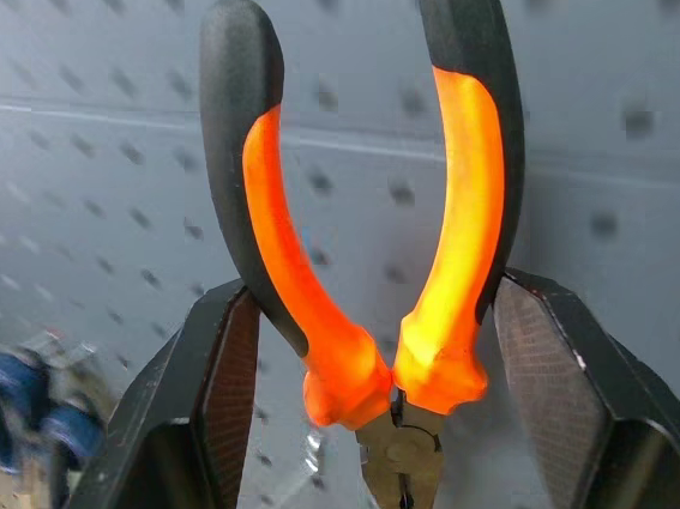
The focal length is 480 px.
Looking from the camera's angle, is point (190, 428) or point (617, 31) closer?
point (190, 428)

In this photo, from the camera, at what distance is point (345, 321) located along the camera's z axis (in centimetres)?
9.0

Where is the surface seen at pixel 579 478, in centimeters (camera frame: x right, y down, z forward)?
(3.4, 3.2, 6.7)

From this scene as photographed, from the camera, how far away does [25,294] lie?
21.4 cm

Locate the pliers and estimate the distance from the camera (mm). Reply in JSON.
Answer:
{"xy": [467, 222], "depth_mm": 79}

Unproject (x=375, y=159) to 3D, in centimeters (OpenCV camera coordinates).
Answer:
(0.9, -2.4, 12.0)

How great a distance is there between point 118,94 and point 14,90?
0.172ft

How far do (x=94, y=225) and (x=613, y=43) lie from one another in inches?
6.65

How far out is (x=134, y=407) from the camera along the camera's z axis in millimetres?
64

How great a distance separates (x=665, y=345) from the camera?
0.363 feet

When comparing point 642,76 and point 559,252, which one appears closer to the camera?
point 642,76

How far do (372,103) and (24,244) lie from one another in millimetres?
170

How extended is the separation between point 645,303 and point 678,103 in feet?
0.146

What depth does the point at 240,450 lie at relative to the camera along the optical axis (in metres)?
0.078

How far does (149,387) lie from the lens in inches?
2.60

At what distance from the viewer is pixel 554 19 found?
0.093 m

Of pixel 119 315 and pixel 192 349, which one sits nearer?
pixel 192 349

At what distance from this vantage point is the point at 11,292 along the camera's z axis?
8.63 inches
